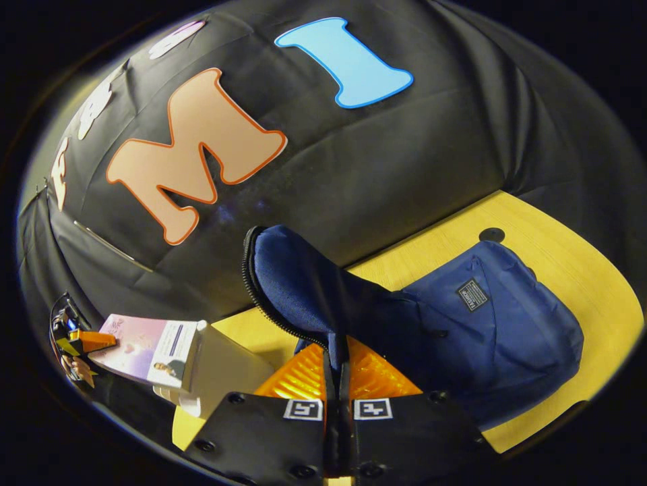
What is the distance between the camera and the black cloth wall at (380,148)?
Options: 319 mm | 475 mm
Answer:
319 mm
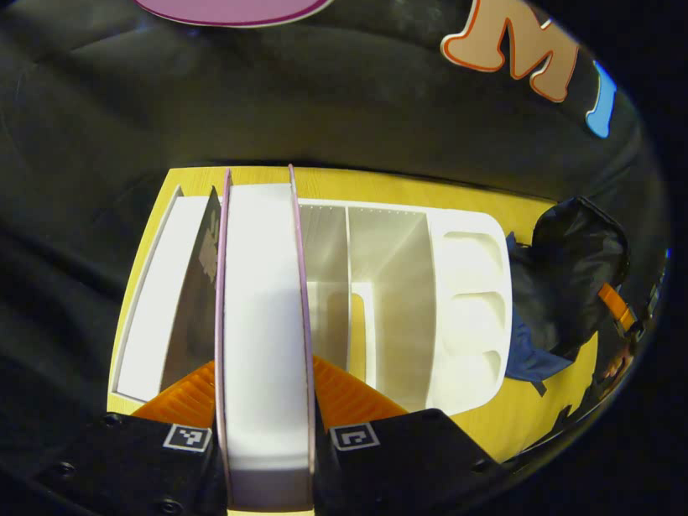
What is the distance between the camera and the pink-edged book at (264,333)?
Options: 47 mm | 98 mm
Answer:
98 mm
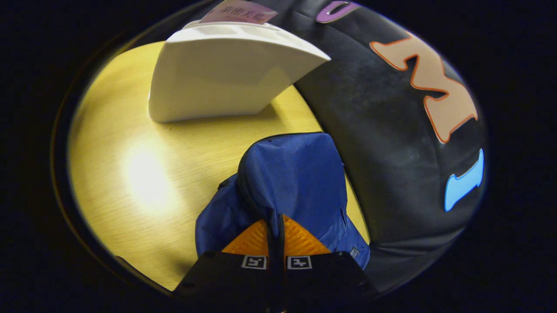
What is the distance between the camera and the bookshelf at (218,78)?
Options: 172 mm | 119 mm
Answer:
119 mm
